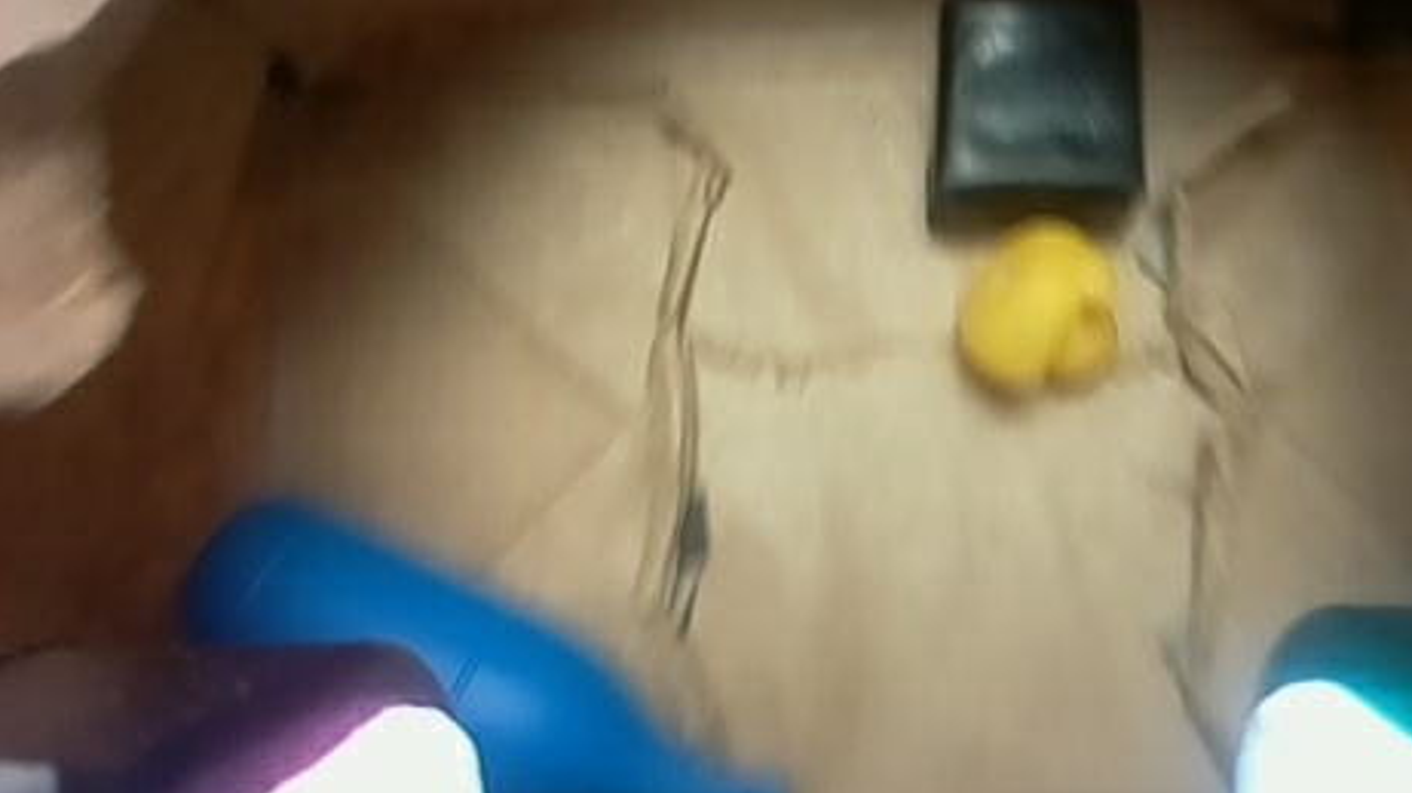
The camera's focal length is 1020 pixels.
I'm about to grab the small rounded yellow rubber duck. How wide is it? Report lengths in cm. 2.9 centimeters
